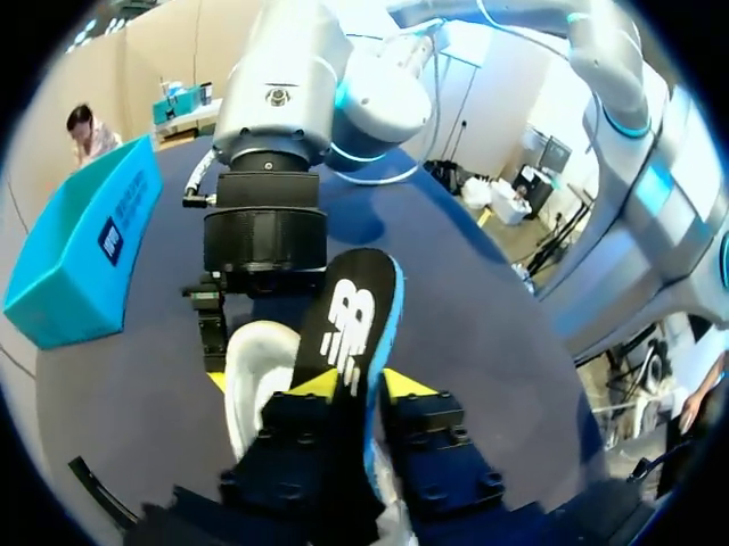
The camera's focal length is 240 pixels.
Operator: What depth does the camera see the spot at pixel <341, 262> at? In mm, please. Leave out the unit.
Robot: 143
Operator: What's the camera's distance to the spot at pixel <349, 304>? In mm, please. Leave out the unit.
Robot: 131
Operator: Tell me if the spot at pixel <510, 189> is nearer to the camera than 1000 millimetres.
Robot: no
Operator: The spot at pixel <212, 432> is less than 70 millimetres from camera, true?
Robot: no
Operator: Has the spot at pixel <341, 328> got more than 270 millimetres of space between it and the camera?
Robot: no
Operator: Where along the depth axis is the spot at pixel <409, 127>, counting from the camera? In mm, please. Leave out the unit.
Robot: 199
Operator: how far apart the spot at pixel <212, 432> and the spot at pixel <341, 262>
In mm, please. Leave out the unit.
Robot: 215
